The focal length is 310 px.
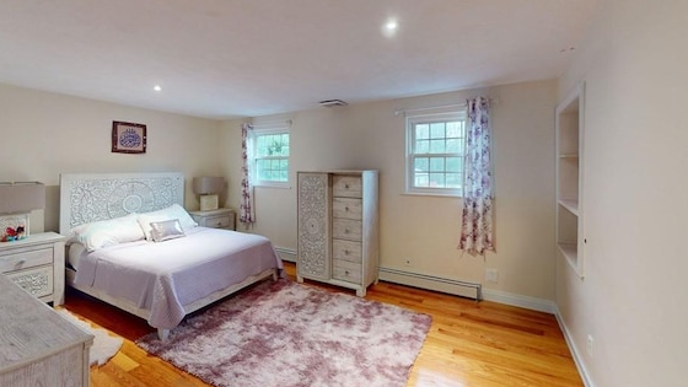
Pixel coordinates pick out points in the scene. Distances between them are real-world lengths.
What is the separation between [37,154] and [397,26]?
4003 millimetres

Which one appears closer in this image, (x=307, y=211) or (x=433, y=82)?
(x=433, y=82)

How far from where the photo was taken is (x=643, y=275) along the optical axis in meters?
1.32

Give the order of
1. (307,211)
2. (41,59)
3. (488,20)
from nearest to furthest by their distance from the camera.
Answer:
(488,20) < (41,59) < (307,211)

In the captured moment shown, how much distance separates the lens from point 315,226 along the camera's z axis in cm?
387

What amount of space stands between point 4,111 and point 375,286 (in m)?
4.38

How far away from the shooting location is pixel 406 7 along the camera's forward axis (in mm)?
1766

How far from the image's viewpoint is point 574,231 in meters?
2.87

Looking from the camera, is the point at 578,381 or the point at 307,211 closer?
the point at 578,381

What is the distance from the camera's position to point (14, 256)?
2902 mm

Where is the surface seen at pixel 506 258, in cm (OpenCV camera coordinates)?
(171, 69, 332)

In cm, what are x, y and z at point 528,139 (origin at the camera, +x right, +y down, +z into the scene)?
(184, -53, 317)

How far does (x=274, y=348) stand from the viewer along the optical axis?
8.09ft

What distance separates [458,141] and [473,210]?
80 cm

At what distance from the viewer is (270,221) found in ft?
16.5

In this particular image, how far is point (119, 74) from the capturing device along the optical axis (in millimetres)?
2851

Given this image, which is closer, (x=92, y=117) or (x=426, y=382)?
(x=426, y=382)

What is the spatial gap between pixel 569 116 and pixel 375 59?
1.80m

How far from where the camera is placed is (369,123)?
4.06m

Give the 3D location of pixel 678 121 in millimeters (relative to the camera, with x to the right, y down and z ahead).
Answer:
(1141, -246, 1093)

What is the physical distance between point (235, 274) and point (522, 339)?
108 inches

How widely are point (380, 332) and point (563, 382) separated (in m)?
1.32

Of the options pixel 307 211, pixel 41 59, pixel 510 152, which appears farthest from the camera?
pixel 307 211
